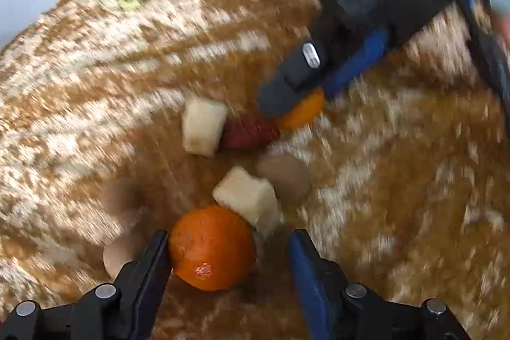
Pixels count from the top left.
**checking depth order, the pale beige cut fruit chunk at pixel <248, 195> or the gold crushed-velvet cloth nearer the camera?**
the pale beige cut fruit chunk

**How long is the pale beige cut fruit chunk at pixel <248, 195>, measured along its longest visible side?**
approximately 29 mm

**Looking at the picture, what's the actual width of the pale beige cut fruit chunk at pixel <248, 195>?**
approximately 18 mm

